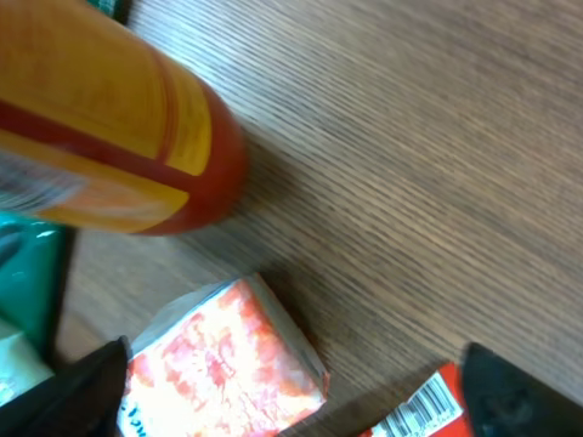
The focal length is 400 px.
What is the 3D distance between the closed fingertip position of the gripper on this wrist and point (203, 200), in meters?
0.062

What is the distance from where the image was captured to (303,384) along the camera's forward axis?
0.446 feet

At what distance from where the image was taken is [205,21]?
178 millimetres

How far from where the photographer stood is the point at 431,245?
0.154 meters

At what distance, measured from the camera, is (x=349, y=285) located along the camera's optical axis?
159mm

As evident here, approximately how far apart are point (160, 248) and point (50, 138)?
0.110m

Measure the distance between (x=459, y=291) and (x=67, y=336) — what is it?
175mm

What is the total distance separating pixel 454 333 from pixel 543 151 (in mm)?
77

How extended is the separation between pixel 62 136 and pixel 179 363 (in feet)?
0.317

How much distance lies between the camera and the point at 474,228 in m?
0.151

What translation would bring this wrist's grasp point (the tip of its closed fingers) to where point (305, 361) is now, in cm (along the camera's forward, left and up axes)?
(4.8, -0.5, -1.7)

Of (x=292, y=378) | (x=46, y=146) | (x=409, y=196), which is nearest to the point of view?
(x=46, y=146)

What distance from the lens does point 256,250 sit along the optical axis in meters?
0.168

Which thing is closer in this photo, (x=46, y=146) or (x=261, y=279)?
(x=46, y=146)

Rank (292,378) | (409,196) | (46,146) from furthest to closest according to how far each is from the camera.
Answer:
(409,196), (292,378), (46,146)

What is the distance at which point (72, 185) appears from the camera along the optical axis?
3.26 inches

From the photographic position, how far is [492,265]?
149 millimetres

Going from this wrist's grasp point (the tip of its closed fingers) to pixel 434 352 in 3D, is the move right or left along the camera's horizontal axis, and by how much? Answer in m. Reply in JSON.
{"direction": "right", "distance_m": 0.055}

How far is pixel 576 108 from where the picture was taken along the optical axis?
14.6cm

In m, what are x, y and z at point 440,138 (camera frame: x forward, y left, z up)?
(0.155, -0.059, 0.032)

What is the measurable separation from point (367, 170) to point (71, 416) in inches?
4.99

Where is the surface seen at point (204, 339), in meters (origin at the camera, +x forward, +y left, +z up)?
(0.141, 0.031, -0.043)

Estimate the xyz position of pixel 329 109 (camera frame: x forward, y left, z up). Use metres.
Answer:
(0.165, -0.016, 0.046)

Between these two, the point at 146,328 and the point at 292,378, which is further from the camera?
the point at 146,328

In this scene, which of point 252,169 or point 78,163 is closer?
point 78,163

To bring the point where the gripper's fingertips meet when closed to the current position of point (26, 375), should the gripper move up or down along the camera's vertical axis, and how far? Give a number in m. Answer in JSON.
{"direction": "down", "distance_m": 0.029}

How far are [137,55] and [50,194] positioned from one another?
0.124ft
